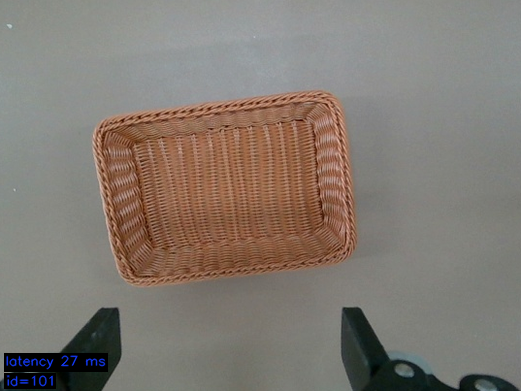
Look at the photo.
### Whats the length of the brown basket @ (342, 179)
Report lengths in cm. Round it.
33

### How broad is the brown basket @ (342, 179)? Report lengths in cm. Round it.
24

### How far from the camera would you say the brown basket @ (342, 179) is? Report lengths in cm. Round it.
50

